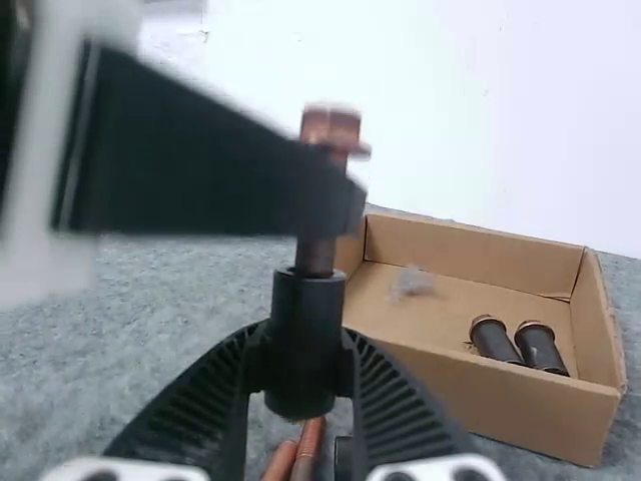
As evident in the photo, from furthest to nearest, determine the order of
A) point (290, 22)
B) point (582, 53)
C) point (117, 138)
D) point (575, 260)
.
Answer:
point (290, 22) > point (582, 53) > point (575, 260) > point (117, 138)

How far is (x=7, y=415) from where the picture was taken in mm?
216

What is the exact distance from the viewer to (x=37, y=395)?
22.9 centimetres

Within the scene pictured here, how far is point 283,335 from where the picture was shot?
0.11m

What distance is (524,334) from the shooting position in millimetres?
249

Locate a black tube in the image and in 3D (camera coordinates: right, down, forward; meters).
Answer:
(305,331), at (-0.006, 0.022, 0.112)

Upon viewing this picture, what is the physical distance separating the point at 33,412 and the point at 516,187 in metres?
0.40

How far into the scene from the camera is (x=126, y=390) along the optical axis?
234 mm

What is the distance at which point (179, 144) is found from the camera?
6.6 centimetres

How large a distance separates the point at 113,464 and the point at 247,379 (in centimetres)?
3.9

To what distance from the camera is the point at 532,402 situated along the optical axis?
0.621 feet

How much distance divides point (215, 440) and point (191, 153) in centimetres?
5.0

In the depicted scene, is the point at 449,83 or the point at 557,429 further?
the point at 449,83

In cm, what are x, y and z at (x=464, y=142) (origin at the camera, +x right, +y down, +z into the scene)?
(13.0, -9.5, 43.9)

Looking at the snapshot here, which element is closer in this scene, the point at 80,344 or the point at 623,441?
the point at 623,441

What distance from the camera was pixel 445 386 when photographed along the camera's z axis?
0.667 ft

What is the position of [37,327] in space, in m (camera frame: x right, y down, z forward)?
(-0.185, 0.054, 0.286)

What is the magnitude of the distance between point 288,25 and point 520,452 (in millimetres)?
481
